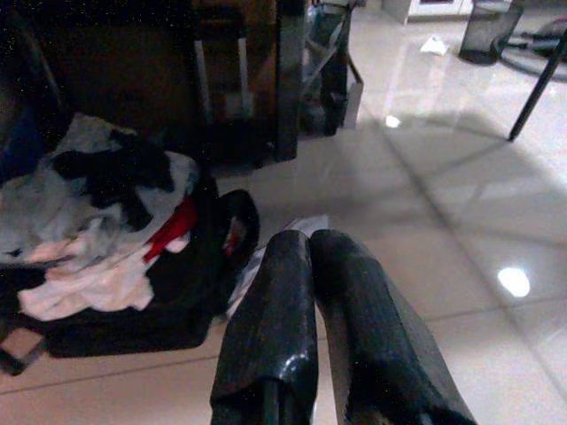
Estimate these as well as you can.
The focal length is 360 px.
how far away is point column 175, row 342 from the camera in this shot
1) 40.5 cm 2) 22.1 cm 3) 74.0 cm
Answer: 3)
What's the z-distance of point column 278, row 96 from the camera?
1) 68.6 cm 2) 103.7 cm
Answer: 2)
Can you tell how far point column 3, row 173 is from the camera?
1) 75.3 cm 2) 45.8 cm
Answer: 1)
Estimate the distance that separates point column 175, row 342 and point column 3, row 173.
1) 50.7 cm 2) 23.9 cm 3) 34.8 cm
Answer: 1)
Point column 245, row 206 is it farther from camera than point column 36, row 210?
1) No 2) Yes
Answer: 2)
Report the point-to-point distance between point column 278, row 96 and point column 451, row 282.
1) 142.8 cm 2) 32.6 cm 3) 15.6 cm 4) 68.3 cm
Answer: 4)
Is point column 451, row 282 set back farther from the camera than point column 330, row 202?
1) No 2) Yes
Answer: 1)
